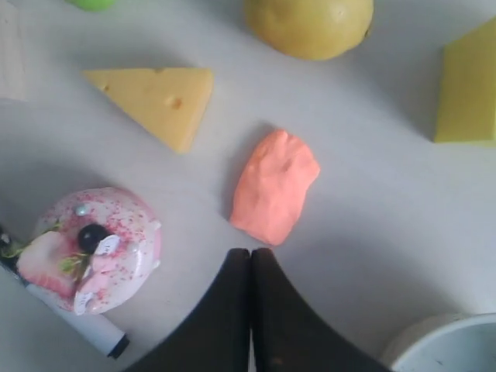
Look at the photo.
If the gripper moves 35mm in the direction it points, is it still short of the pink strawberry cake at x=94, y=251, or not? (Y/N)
Y.
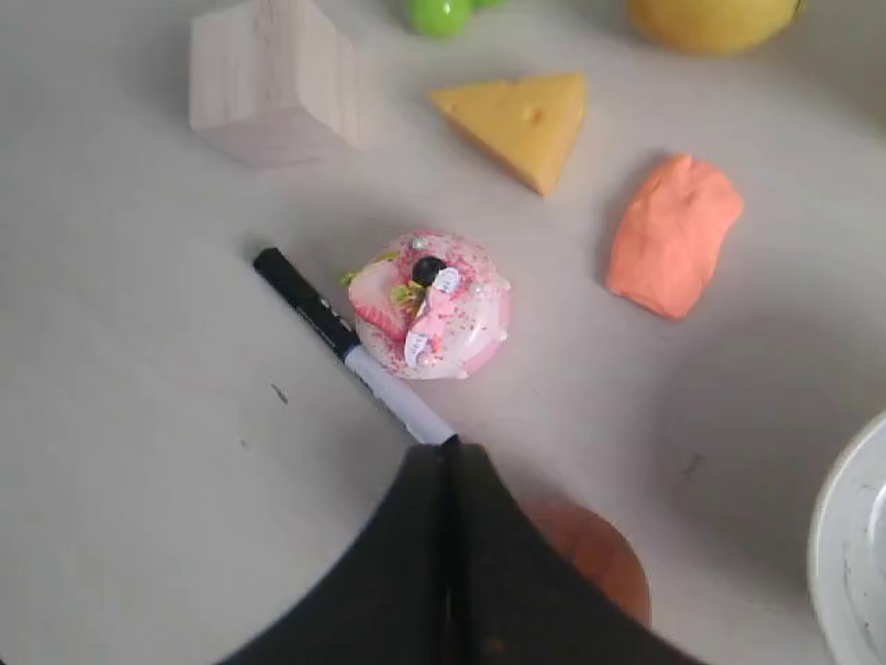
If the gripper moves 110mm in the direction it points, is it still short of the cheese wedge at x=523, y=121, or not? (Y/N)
Y.
